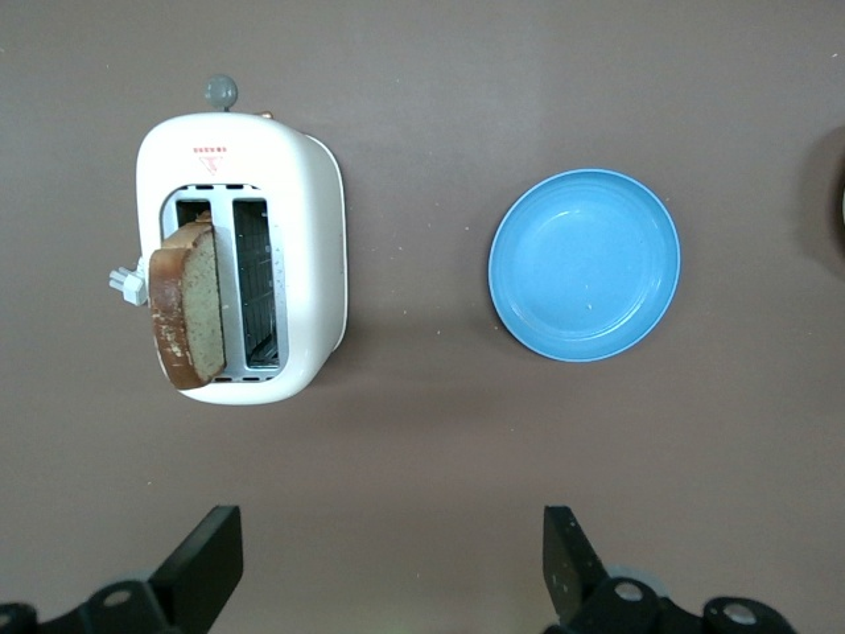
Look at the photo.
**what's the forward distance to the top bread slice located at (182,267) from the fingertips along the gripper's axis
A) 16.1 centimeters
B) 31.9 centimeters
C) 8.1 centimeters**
A) 16.1 centimeters

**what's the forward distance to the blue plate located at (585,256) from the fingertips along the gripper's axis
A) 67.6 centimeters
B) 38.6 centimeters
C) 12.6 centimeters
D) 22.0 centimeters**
B) 38.6 centimeters

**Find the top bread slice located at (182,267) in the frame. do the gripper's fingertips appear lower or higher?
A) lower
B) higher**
A) lower

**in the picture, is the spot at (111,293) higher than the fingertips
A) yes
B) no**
A) yes

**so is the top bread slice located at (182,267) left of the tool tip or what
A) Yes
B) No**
A) Yes

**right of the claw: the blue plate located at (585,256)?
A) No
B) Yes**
B) Yes

